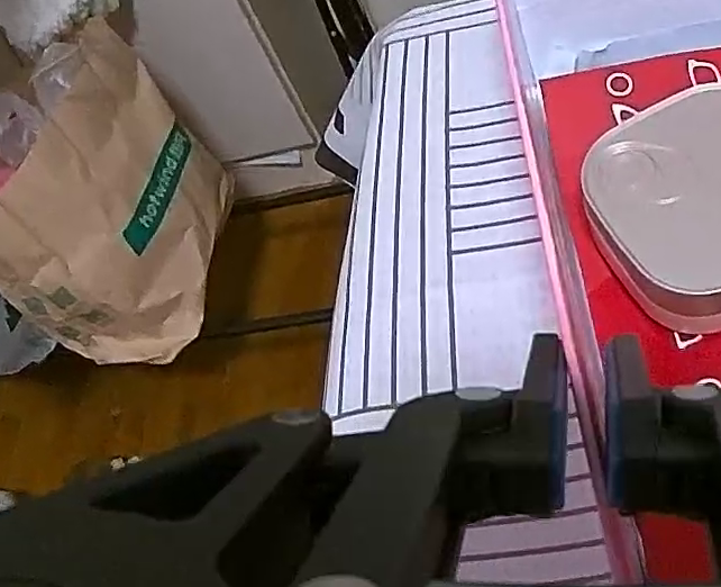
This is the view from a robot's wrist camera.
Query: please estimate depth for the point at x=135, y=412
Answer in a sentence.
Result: The depth at the point at x=135, y=412 is 119.2 cm.
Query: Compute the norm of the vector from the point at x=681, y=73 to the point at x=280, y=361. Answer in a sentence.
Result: Between the point at x=681, y=73 and the point at x=280, y=361, the distance is 89.5 cm.
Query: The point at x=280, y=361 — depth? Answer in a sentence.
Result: The estimated depth of the point at x=280, y=361 from the camera is 113.7 cm.
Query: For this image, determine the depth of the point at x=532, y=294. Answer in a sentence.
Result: In this image, the depth of the point at x=532, y=294 is roughly 28.4 cm.
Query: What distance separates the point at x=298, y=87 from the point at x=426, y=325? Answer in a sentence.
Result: The distance separating the point at x=298, y=87 and the point at x=426, y=325 is roughly 95.9 cm.
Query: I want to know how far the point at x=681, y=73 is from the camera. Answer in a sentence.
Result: Relative to the camera, the point at x=681, y=73 sits at a depth of 29.0 cm.
